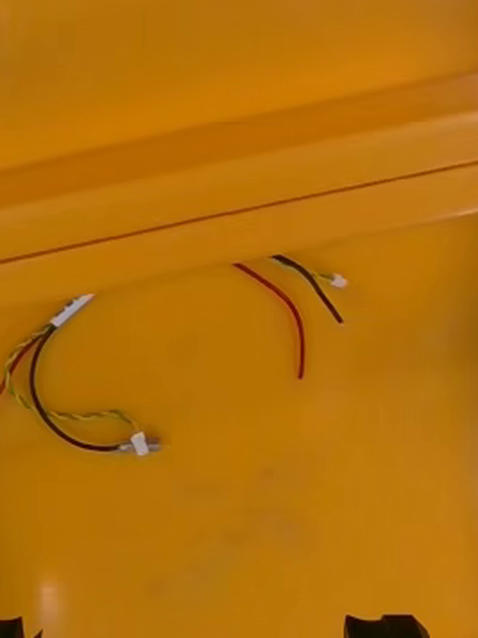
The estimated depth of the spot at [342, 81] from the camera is 261 mm.
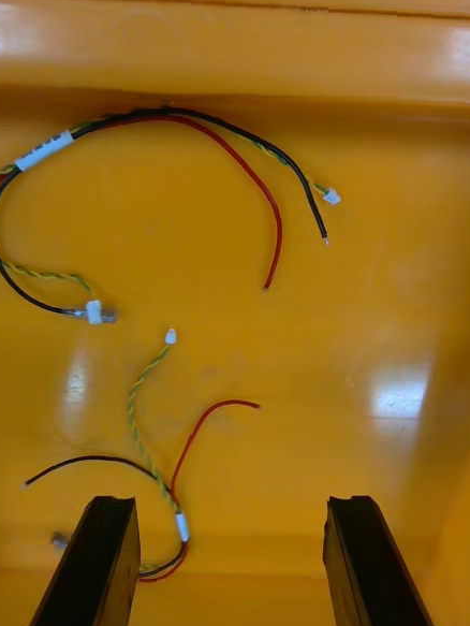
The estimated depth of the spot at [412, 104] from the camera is 88 mm.
